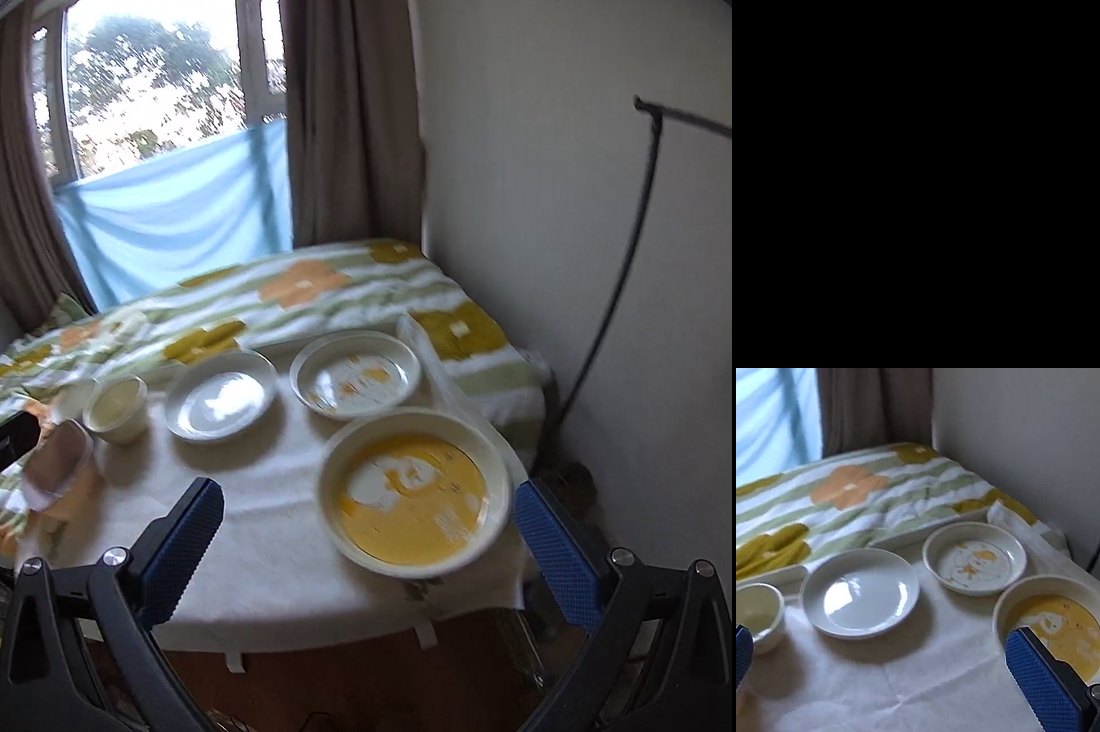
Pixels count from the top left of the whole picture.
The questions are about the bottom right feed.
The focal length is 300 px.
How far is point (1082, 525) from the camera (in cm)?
83.4
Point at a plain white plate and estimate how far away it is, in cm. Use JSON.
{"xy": [860, 599], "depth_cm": 47.1}
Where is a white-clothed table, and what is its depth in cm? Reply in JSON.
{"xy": [862, 722], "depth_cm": 30.7}
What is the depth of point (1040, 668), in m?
0.084
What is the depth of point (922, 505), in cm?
103.7
